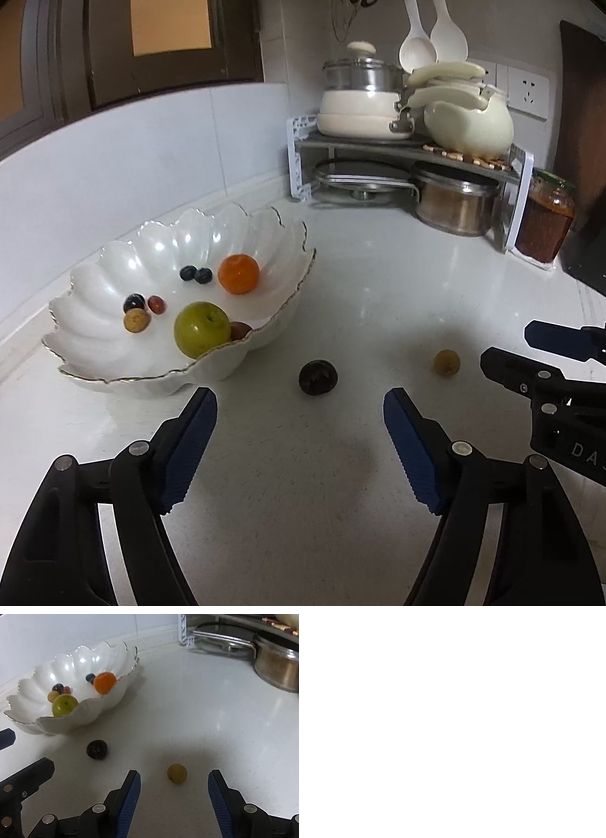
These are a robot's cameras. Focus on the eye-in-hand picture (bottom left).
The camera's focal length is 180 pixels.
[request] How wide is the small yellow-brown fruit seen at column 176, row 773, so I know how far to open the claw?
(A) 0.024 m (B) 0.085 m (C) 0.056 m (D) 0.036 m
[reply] (A) 0.024 m
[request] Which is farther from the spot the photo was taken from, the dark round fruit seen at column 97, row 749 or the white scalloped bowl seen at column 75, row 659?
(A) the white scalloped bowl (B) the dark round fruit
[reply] (A) the white scalloped bowl
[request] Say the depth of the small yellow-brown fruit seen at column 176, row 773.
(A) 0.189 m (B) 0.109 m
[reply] (A) 0.189 m
